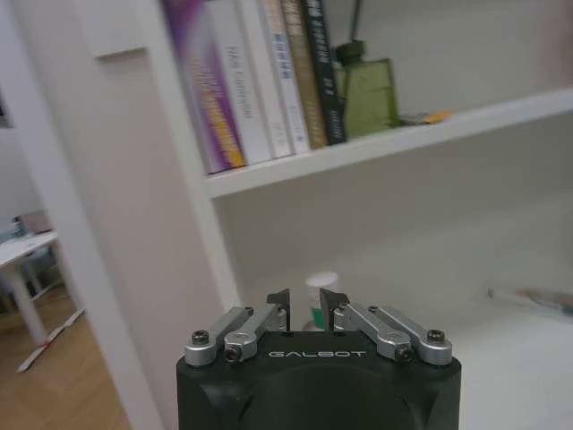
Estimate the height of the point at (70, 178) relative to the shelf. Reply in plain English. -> Relative to the shelf, the height of the point at (70, 178) is 0.379 m.
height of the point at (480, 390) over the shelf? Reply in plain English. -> Relative to the shelf, the height of the point at (480, 390) is 0.000 m.
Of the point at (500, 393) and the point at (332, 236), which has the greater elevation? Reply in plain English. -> The one that's higher is the point at (332, 236).
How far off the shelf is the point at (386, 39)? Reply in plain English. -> Measured up from the shelf, the point at (386, 39) is at 0.480 m.
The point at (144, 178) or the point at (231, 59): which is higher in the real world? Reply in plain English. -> Of the point at (144, 178) and the point at (231, 59), the point at (231, 59) is higher.
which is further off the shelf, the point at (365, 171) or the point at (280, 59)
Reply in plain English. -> The one that's higher is the point at (280, 59).
